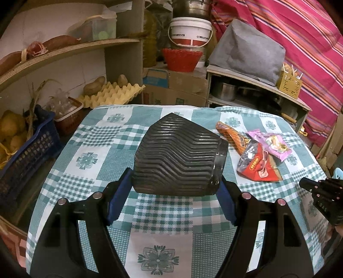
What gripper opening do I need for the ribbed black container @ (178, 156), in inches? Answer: 2.9 in
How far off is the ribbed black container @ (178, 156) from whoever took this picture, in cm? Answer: 10.2 cm
